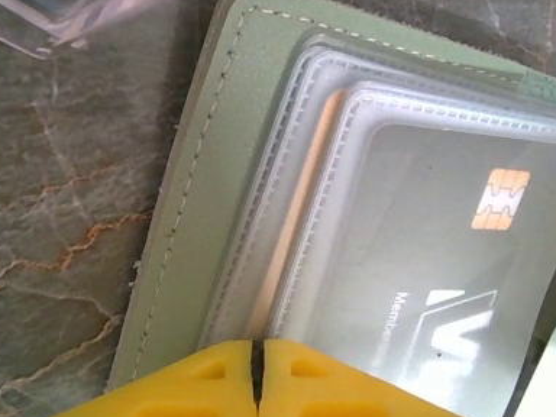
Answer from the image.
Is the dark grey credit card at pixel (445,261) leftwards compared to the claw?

No.

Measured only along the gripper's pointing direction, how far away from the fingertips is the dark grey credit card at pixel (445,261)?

14 mm.

